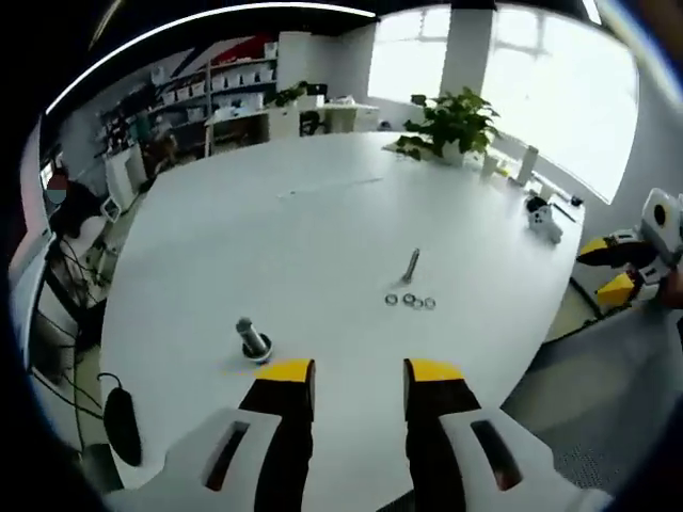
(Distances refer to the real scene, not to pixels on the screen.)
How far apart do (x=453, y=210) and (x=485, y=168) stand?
52.0 centimetres

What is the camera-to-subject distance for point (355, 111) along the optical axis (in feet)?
8.638

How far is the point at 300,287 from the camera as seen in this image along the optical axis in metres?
0.322

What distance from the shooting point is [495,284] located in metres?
0.356

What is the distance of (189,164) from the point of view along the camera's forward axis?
28.59 inches

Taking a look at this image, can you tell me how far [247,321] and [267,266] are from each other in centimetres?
15.9

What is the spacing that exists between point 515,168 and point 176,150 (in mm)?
5250

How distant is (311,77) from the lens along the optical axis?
369.9 centimetres

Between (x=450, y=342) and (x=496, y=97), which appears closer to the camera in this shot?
(x=450, y=342)

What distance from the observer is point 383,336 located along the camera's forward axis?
27.5 centimetres

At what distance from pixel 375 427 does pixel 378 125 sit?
372.0cm

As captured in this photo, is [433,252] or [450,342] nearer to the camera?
[450,342]

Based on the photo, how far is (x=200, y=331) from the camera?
0.246 m

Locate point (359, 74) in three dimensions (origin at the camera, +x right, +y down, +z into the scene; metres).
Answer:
(0.058, -3.554, 3.213)

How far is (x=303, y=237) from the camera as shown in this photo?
1.335 ft

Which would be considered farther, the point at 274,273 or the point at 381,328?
the point at 274,273

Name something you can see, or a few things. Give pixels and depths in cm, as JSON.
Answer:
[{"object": "smooth white table", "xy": [320, 224], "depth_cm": 43.9}, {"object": "leafy potted plant", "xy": [454, 122], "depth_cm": 68.0}, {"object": "threaded stud", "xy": [252, 340], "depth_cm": 21.0}, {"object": "loose metal bolt", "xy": [411, 264], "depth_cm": 32.3}]

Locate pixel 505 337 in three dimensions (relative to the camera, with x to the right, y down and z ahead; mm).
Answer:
(228, 117, 276)
